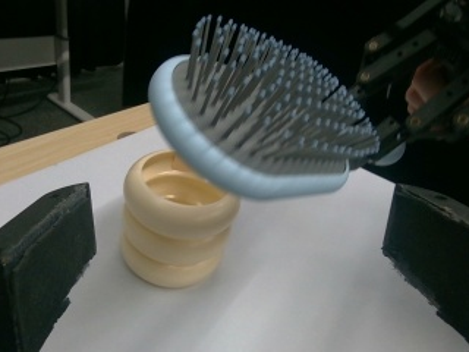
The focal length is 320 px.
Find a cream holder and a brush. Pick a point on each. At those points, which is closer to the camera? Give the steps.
Cream holder: pixel (179, 211), depth ~ 24.2 cm
Brush: pixel (270, 154), depth ~ 11.1 cm
Compare the depths: 11.1 < 24.2
Closer to the camera: brush
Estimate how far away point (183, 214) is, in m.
0.243
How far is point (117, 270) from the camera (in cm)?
29.9
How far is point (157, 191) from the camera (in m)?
0.320
